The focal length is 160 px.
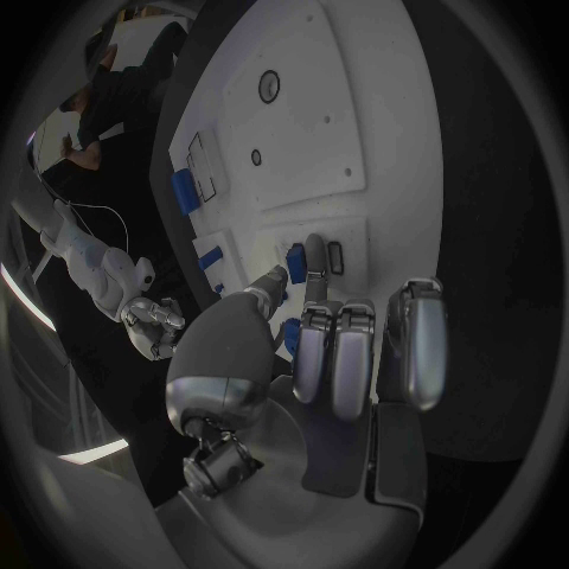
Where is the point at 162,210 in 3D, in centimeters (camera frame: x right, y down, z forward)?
(-44.8, -21.8, 46.0)

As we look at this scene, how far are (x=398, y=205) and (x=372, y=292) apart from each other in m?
0.062

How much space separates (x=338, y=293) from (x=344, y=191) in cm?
8.0

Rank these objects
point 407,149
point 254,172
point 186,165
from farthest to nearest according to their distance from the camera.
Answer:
point 186,165 > point 254,172 > point 407,149

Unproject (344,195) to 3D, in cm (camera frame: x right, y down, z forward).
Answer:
(4.2, -5.3, 10.8)

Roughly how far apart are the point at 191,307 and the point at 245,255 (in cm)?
67.3

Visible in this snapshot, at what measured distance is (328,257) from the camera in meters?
0.133

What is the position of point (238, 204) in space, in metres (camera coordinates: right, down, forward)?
(-0.060, -0.081, 0.188)

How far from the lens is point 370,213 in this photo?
10.2 cm

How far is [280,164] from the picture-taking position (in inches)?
4.68

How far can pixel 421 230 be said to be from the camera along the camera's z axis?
8.3 cm

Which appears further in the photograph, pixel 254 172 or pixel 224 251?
pixel 224 251

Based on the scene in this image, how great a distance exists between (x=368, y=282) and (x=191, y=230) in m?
0.402

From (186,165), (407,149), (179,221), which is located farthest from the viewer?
(179,221)

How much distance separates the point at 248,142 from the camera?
4.97 inches

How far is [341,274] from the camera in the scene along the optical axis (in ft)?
0.434

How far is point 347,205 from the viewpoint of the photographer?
110mm

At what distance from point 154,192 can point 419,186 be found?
0.748 metres

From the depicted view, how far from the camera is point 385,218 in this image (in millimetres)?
97

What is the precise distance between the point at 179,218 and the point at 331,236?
0.439 m

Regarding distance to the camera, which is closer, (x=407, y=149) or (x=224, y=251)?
(x=407, y=149)

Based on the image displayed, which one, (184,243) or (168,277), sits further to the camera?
(168,277)

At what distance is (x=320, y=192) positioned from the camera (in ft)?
0.361
